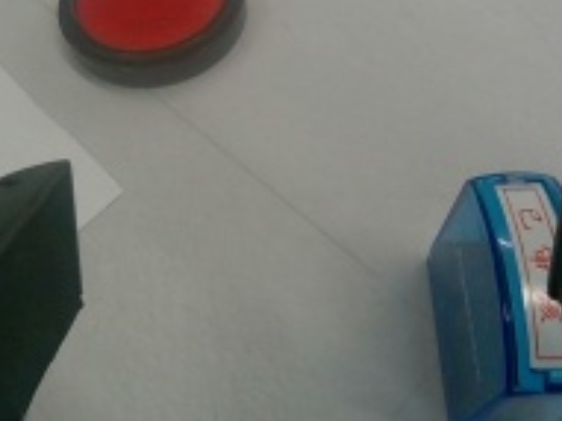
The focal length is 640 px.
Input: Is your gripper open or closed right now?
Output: It's open
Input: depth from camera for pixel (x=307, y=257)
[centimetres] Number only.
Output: 19.2
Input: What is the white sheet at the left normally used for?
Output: Writing or printing on
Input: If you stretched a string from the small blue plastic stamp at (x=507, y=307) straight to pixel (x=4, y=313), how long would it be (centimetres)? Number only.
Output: 9.3
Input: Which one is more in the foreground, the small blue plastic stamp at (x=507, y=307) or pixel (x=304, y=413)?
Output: small blue plastic stamp at (x=507, y=307)
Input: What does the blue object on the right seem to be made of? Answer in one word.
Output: Plastic
